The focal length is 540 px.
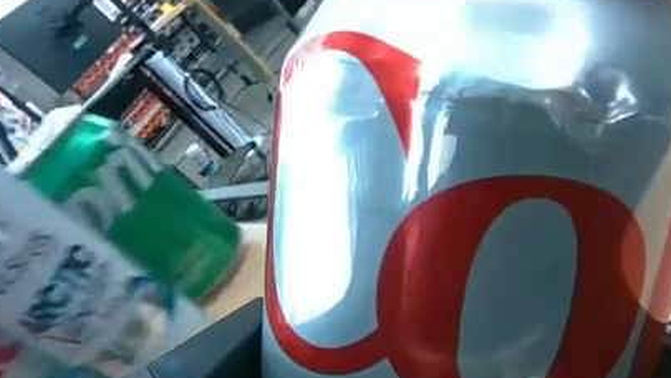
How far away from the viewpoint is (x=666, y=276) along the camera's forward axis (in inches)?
2.55

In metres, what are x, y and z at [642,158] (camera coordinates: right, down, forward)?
(0.035, -0.004, 0.058)

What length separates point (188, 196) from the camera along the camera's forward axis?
33.3cm

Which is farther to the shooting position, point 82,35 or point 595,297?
point 82,35

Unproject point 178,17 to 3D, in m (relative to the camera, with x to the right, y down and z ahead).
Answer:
(-1.057, -1.162, 3.874)

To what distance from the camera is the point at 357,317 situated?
0.216ft

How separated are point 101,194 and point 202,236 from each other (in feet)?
0.198

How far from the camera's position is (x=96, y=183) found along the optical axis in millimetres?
294

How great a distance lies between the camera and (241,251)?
345 millimetres

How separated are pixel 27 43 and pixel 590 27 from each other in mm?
3356

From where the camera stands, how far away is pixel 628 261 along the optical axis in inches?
2.39

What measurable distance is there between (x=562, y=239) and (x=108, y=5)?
3680 mm

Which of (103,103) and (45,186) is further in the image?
(103,103)

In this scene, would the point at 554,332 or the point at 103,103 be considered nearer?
the point at 554,332

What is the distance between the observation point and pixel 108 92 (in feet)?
10.517

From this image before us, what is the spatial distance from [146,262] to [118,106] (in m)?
3.244

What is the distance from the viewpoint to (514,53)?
0.196 ft

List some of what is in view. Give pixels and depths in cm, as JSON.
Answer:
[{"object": "silver-and-red can", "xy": [477, 224], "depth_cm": 5.9}]
